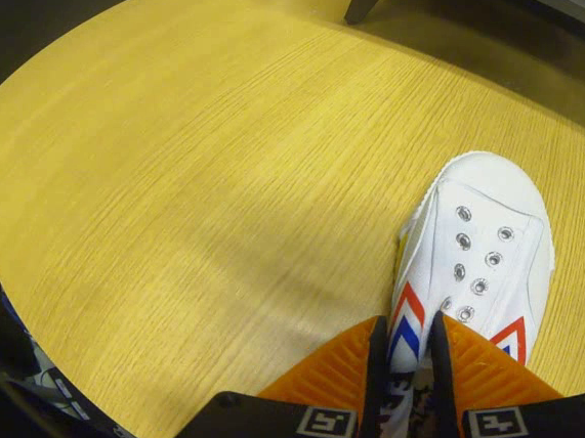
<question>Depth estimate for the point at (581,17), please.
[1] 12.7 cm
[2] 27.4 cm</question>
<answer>1</answer>
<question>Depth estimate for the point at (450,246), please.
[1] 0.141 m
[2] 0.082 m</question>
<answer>1</answer>
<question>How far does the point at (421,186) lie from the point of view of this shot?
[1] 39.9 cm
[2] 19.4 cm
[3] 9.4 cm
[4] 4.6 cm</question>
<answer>2</answer>
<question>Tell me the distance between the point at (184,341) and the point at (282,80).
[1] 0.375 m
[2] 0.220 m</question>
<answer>2</answer>
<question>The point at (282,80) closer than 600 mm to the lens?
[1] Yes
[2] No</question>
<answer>1</answer>
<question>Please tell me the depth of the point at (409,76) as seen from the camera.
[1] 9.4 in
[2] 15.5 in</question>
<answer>1</answer>
